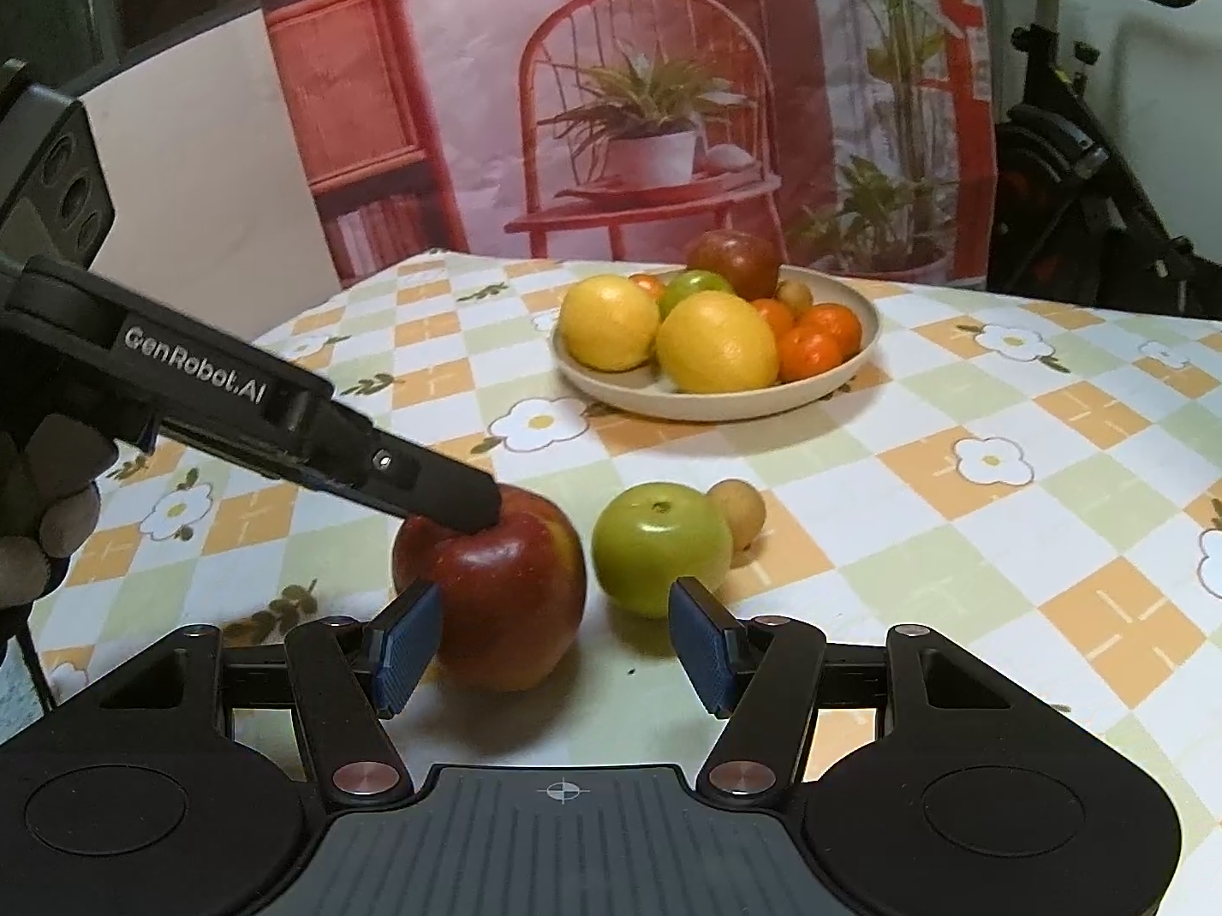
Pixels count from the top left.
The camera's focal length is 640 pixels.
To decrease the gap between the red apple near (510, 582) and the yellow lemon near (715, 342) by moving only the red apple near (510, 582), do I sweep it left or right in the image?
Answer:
Right.
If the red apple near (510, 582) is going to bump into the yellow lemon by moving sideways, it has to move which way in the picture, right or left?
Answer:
Right.
